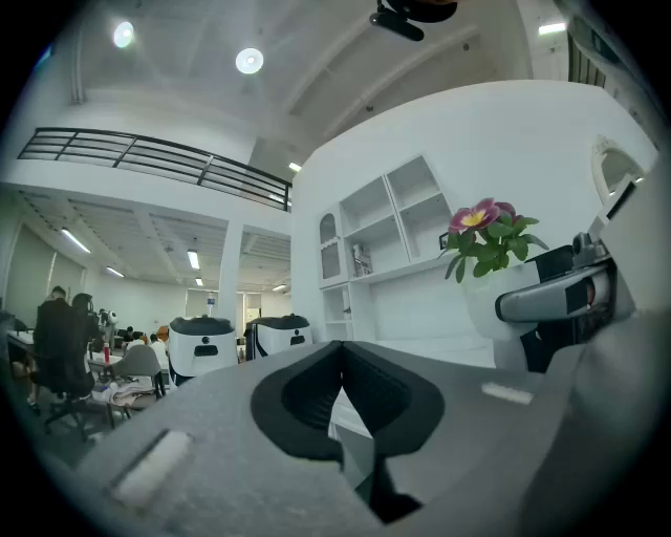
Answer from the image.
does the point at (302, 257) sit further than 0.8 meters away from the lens Yep.
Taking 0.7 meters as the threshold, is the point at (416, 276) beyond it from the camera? Yep.
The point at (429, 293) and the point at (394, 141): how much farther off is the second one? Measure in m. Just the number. 0.214
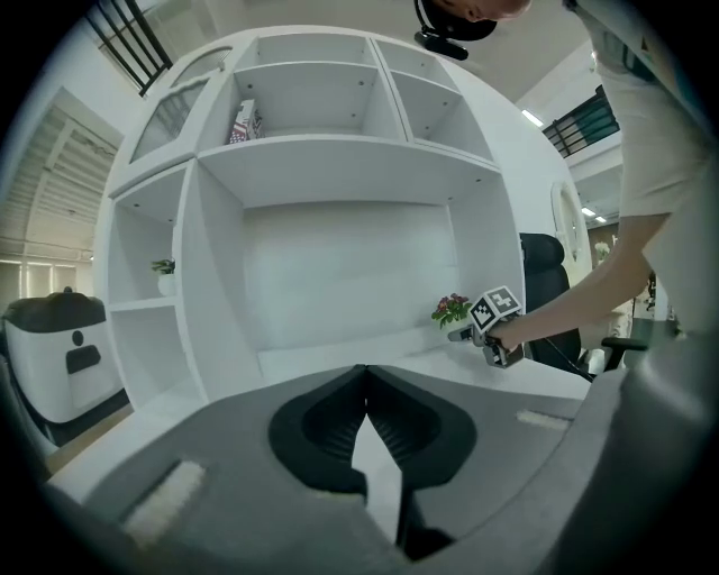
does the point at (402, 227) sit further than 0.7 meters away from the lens Nope.
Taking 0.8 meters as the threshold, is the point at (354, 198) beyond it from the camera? Nope.
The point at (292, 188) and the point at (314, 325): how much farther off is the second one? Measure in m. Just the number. 0.139
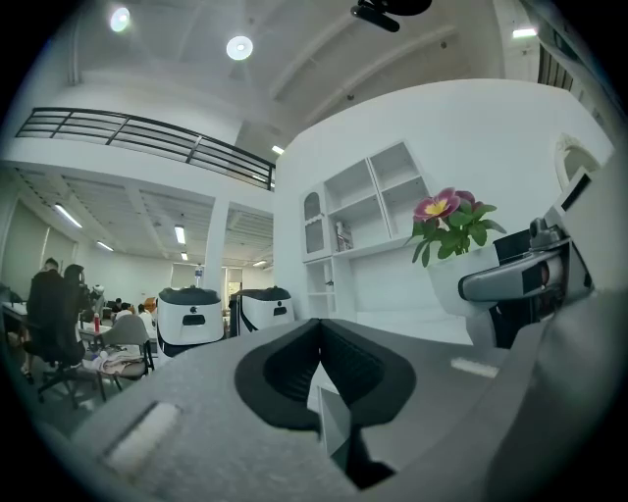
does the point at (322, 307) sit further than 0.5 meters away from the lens Yep.
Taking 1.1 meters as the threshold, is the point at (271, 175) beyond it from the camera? Yep.
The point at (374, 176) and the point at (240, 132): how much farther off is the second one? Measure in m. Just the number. 1.300
